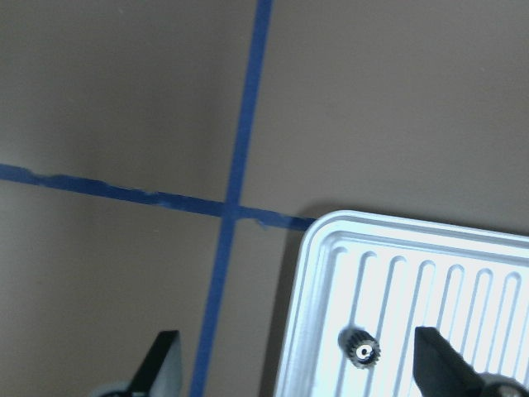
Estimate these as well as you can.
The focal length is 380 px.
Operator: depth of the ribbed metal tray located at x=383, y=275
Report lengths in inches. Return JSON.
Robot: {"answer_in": 10.1}
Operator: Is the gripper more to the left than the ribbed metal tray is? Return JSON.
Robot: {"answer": true}
